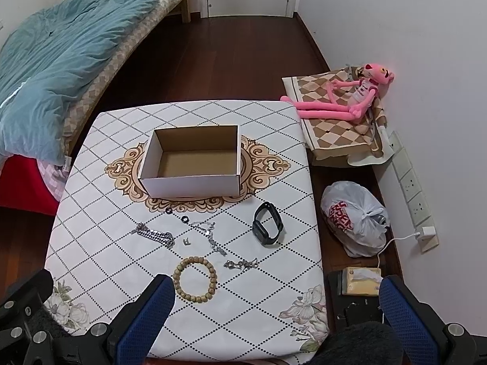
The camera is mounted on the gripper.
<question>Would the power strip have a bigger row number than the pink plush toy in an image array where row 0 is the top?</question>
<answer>Yes</answer>
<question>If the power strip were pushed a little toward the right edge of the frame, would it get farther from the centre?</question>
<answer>Yes</answer>
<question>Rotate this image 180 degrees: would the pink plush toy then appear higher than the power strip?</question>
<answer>No</answer>
